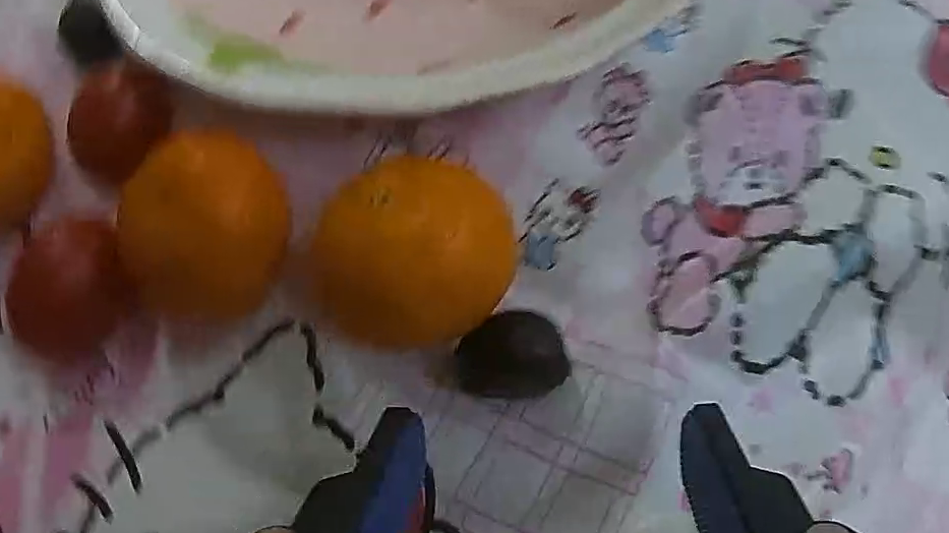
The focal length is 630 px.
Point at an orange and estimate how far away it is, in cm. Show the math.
Position in the image: (411, 253)
Opposite edges: (323, 312), (499, 195)
Size in pixels = √((499 − 323)² + (312 − 195)²) = 211 px
True size ≈ 4.4 cm
Depth = focal length × true size / size in pixels = 630 × 4.4 / 211 = 13.1 cm
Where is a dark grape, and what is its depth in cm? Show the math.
Position in the image: (508, 353)
Opposite edges: (450, 360), (566, 350)
Size in pixels = √((566 − 450)² + (360 − 350)²) = 116 px
True size ≈ 2.5 cm
Depth = focal length × true size / size in pixels = 630 × 2.5 / 116 = 13.6 cm
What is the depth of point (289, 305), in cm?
14.1
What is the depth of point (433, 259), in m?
0.120
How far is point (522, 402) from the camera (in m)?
0.138
